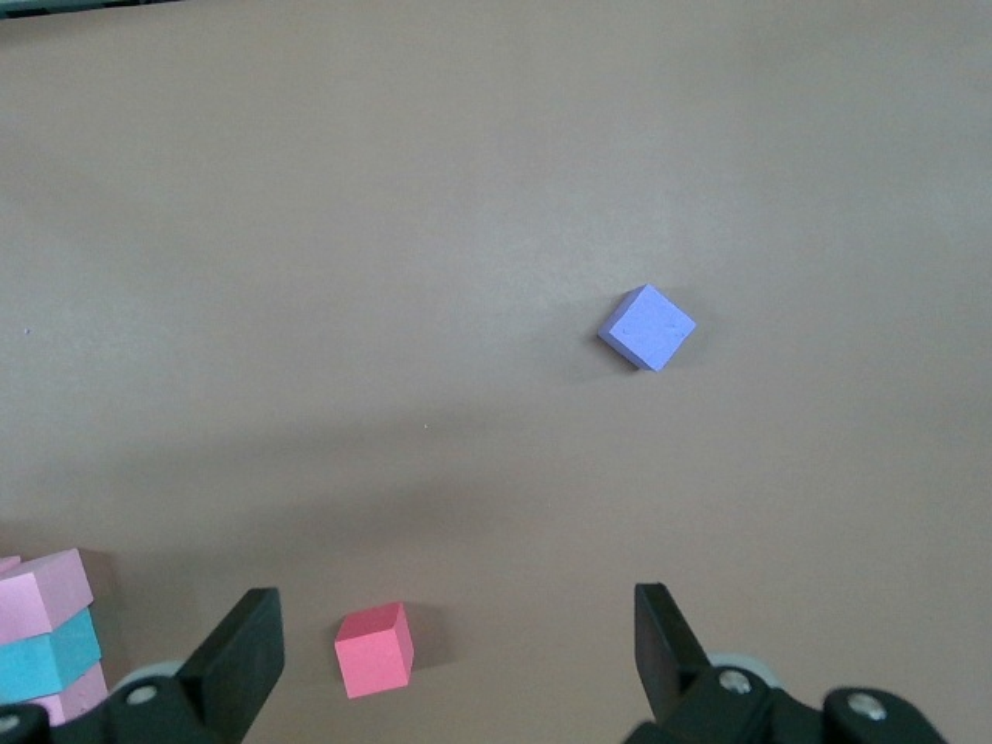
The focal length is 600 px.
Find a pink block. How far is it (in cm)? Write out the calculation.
Location: (374, 644)
Edges: (365, 611), (385, 689)
Apparent size = sqrt((385 - 365)**2 + (689 - 611)**2) = 81 px
Actual size ~ 7.7 cm
Depth = focal length * actual size / apparent size = 600 * 7.7 / 81 = 57.0 cm
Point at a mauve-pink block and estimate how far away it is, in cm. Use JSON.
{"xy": [64, 706], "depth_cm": 56.6}
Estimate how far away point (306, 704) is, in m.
0.636
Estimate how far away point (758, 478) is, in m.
0.630
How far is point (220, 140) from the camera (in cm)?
59.8
